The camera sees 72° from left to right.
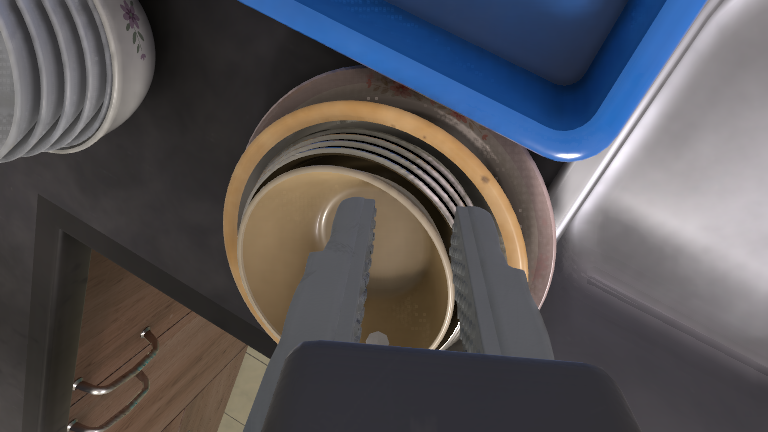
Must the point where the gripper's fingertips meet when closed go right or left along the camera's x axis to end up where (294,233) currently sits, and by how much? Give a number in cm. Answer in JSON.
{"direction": "left", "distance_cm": 5.8}

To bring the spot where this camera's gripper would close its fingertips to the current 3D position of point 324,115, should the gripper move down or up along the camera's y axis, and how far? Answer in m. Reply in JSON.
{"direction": "up", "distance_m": 0.050}

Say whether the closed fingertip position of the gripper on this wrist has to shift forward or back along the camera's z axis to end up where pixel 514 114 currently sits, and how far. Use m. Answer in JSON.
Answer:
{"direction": "forward", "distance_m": 0.057}

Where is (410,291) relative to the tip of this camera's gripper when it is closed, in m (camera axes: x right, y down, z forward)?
(0.005, 0.038, 0.119)

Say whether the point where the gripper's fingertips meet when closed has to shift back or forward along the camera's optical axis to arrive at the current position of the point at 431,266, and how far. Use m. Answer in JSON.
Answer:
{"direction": "forward", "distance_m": 0.108}

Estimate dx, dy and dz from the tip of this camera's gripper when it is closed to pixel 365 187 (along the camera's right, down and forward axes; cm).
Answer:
(-1.9, -1.8, 10.9)

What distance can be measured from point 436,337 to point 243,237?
0.345 feet

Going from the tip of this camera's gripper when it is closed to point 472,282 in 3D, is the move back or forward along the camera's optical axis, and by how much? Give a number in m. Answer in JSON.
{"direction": "back", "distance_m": 0.045}

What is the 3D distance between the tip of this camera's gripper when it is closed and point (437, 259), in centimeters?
10.0

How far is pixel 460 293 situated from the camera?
0.138 metres

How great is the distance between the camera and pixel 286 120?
0.825 feet

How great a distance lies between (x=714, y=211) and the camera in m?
0.419

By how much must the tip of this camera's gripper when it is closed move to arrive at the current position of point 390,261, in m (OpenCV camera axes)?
(-0.006, 0.022, 0.121)

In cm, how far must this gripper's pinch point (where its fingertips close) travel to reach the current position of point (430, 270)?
11.3

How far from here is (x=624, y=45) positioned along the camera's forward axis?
21.9cm

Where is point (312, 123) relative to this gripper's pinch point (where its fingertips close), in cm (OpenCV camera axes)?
(-4.3, -4.7, 8.0)

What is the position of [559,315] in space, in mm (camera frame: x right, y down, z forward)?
(139, 79, 416)

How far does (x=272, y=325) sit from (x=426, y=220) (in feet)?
0.354

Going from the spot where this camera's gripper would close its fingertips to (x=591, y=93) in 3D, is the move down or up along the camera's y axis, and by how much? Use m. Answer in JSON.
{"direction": "up", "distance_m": 0.058}

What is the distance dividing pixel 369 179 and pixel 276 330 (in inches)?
4.10
